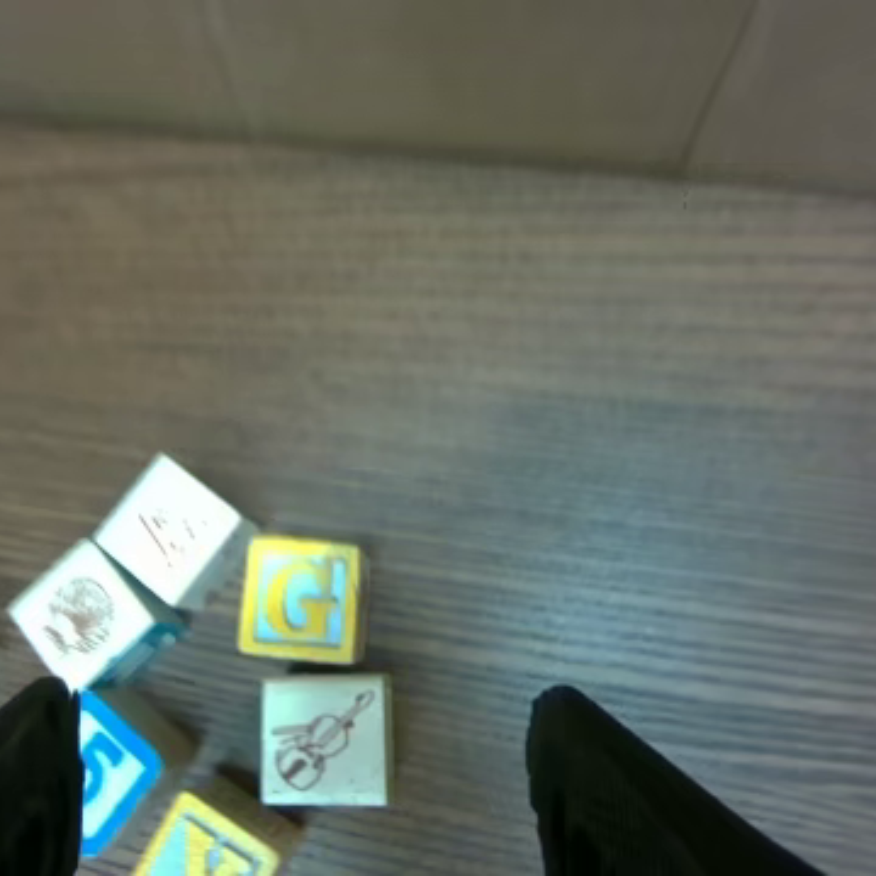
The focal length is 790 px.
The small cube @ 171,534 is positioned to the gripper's left.
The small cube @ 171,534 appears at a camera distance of 0.213 meters.
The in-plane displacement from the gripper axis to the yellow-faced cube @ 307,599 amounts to 0.005 meters left and 0.051 meters down.
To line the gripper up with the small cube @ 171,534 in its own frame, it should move 0.042 meters left and 0.042 meters down.
